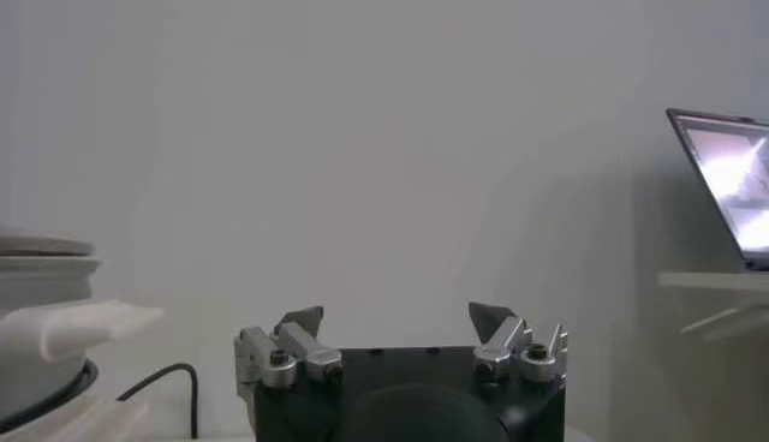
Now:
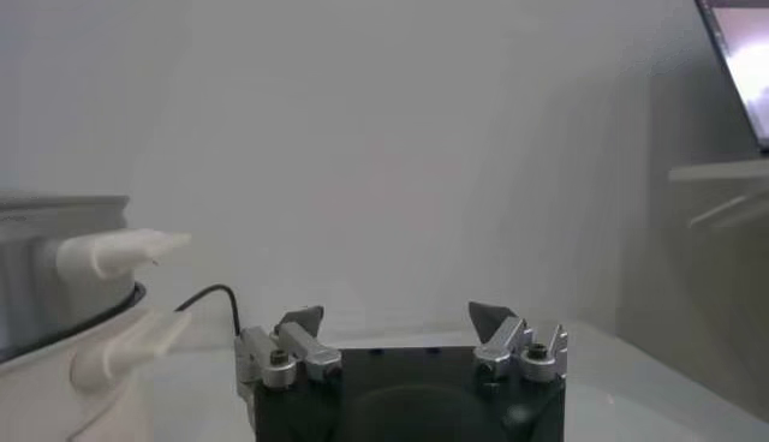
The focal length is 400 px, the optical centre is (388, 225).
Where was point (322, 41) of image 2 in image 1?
[325, 124]
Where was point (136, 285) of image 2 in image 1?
[86, 365]
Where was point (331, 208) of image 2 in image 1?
[315, 288]
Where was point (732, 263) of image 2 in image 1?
[724, 376]
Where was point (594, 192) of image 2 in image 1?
[583, 292]
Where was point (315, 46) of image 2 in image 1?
[317, 127]
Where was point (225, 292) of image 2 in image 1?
[187, 372]
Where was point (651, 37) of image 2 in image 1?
[633, 150]
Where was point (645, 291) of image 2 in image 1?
[638, 401]
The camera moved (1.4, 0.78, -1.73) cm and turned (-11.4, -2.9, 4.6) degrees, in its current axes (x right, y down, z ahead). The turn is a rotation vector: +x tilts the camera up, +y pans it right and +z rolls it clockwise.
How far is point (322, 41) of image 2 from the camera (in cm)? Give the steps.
Same point in image 1: (325, 124)
Lens distortion: small
Corrected for the turn = (325, 124) rotated by (11.4, 2.9, -4.6) degrees = (330, 40)
Parallax in x = 330 - 322 = 8 px, too small to triangulate
Depth by eye ≈ 55.0 cm
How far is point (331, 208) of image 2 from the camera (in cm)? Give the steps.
Same point in image 1: (315, 288)
Lens distortion: small
Corrected for the turn = (315, 288) rotated by (11.4, 2.9, -4.6) degrees = (339, 213)
Parallax in x = 339 - 331 = 8 px, too small to triangulate
Depth by eye ≈ 57.5 cm
